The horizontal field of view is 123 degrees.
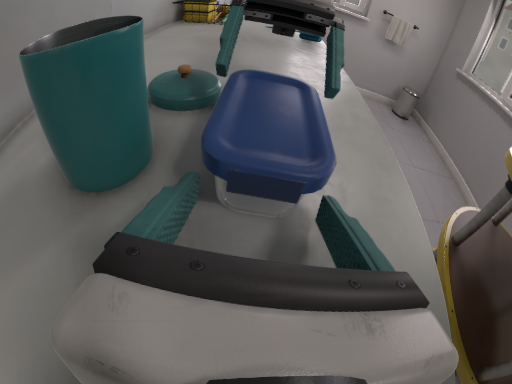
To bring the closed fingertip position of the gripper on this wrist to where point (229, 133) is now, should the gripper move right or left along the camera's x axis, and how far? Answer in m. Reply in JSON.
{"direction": "left", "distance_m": 0.022}

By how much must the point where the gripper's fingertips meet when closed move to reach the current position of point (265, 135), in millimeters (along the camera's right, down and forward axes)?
(4, -46, -14)

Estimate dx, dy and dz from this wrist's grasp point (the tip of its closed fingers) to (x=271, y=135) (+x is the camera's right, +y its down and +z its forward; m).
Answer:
(0.008, -0.047, -0.012)

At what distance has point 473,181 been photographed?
1.57m

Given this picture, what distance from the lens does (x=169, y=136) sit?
25.3 centimetres

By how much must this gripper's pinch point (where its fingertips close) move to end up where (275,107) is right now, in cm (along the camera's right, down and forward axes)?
(1.4, -8.0, 1.8)

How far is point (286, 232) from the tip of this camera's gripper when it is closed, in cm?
3.8

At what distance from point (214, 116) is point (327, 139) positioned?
88 mm

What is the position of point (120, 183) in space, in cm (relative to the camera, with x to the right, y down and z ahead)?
(-12.3, -0.8, 19.3)

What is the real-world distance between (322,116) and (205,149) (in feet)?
0.37

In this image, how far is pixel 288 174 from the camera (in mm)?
145

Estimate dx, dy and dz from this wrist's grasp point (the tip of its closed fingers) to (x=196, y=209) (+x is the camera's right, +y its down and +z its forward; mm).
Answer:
(-53, 10, 11)

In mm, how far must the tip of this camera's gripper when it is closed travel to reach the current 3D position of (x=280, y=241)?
39

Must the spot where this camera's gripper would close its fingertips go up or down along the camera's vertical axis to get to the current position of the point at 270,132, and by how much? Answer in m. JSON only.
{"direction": "up", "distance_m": 0.050}

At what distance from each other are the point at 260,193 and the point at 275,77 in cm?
15.8

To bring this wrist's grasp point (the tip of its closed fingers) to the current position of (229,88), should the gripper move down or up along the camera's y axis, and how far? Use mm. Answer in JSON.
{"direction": "up", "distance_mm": 101}

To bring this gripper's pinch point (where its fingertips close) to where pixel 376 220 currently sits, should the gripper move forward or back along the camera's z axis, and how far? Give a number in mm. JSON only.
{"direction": "forward", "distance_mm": 36}

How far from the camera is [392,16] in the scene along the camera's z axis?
5.873 feet

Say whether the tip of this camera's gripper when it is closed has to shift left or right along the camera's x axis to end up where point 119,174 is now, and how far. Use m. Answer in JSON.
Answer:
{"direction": "left", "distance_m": 0.123}

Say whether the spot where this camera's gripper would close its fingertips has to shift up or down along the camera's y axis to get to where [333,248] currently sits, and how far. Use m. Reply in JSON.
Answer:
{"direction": "down", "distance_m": 0.032}
